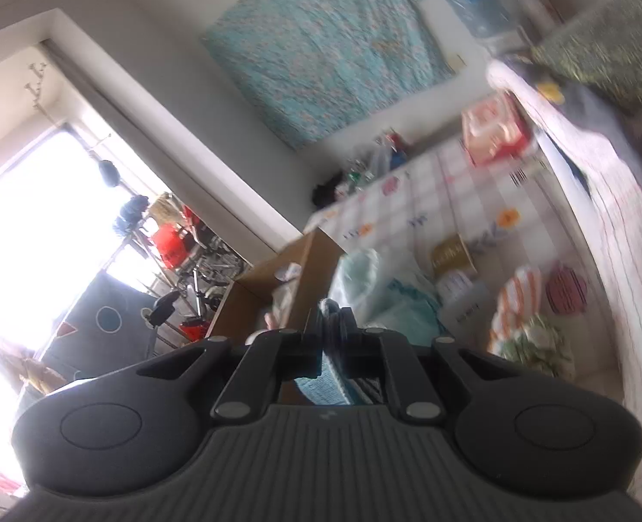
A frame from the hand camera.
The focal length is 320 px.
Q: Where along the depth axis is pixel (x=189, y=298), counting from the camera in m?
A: 2.60m
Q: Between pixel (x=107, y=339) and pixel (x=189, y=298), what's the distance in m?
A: 0.83m
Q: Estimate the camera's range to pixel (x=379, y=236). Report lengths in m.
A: 0.68m
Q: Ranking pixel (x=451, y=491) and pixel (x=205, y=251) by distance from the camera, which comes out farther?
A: pixel (x=205, y=251)
